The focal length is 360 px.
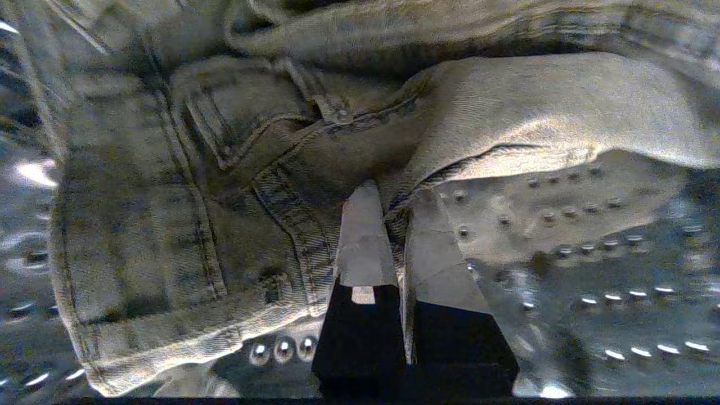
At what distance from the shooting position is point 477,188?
17.0cm

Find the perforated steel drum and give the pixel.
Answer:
(590, 270)

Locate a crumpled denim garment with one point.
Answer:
(225, 185)
